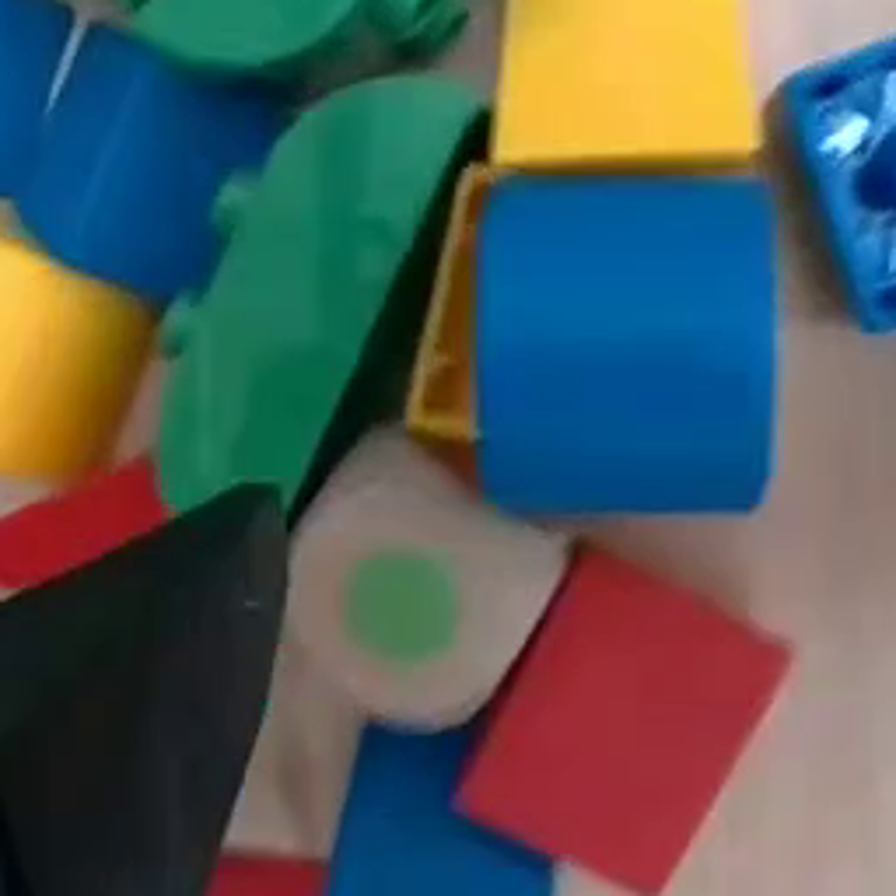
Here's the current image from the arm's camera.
<question>How wide is the red block at (x=628, y=719), for grasping purposes, in cm? No need to be exact. Number only.</question>
<answer>3</answer>
<question>The blue block at (x=621, y=348) or the red block at (x=628, y=719): which one is farther away from the camera?</question>
<answer>red block</answer>
